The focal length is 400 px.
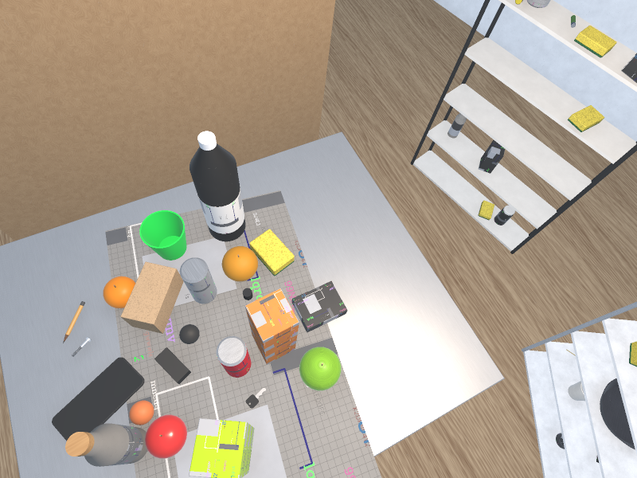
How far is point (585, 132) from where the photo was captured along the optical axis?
1497 mm

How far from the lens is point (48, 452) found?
0.73 metres

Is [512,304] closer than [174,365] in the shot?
No

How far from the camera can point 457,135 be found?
6.866 feet

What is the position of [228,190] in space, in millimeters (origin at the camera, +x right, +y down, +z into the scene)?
(-175, -95, 783)

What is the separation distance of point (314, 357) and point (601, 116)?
1.45 m

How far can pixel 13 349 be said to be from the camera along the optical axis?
0.81 metres

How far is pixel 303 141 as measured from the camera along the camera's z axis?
1331mm

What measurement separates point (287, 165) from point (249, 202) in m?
0.15

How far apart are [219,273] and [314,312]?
0.24 meters

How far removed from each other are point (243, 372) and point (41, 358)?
40.5 cm

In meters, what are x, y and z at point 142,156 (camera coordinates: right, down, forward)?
(-0.463, -0.216, 1.063)

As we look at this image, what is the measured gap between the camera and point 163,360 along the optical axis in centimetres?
80.1

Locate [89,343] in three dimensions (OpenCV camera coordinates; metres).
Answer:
(-0.467, 0.214, 0.826)

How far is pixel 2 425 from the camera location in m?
1.55

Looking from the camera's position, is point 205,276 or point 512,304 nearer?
point 205,276

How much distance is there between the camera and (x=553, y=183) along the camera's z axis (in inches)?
66.40

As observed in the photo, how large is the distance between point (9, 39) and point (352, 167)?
752 mm

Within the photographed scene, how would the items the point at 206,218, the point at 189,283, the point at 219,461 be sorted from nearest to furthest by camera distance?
1. the point at 219,461
2. the point at 189,283
3. the point at 206,218

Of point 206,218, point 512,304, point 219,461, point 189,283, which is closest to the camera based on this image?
point 219,461

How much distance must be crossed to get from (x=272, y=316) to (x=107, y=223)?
1.741 ft

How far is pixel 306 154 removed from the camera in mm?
1095
